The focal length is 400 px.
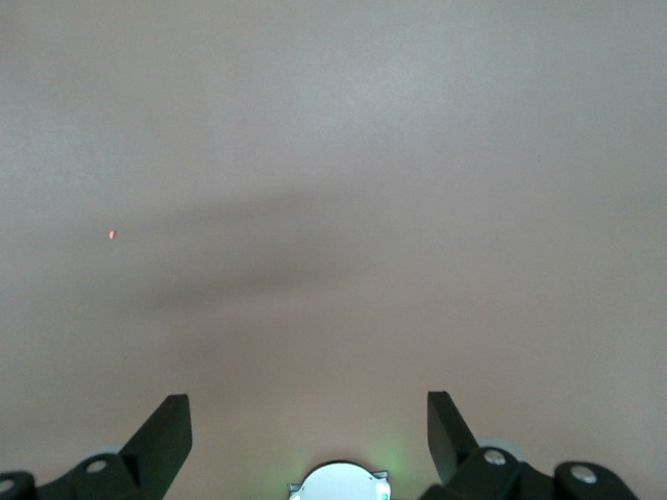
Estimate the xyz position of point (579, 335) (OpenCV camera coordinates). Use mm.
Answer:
(412, 142, 675)

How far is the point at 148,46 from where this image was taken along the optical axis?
1.763ft

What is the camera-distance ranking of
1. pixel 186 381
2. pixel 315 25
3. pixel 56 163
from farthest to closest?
pixel 186 381 > pixel 56 163 > pixel 315 25

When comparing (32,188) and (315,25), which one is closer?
(315,25)

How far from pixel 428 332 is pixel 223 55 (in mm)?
518

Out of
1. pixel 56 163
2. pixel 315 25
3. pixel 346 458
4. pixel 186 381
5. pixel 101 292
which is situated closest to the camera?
pixel 315 25

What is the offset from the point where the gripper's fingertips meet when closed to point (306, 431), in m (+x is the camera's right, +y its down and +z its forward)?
(-0.041, 0.259, 0.547)

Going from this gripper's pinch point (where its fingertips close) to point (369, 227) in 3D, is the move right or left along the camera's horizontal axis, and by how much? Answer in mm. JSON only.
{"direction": "right", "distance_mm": 61}

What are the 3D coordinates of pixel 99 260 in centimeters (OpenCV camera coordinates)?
(-36.3, 1.4, 61.5)

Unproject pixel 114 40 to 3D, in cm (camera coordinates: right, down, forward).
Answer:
(-29.7, -28.3, 53.4)

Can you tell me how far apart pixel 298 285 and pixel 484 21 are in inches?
18.06

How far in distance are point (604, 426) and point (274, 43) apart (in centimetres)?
85.1

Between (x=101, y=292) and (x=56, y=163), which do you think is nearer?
(x=56, y=163)

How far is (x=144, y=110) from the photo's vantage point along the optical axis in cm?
55.9

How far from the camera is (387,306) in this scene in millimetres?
650

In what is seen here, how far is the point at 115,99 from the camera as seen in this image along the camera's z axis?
55.4cm

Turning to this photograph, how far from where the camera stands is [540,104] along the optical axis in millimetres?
573

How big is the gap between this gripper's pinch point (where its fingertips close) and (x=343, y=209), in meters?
0.459

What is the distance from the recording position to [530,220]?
0.618 metres

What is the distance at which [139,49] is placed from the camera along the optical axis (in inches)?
21.19

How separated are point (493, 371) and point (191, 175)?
58.5 cm

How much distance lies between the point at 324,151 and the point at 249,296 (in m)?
0.253

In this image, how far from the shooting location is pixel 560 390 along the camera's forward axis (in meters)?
0.703

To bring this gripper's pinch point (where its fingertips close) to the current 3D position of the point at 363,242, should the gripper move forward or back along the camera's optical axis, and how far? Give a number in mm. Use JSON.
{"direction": "forward", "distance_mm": 456}

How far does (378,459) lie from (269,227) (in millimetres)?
470

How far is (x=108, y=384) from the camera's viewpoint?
67.3cm

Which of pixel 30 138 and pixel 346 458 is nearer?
pixel 30 138
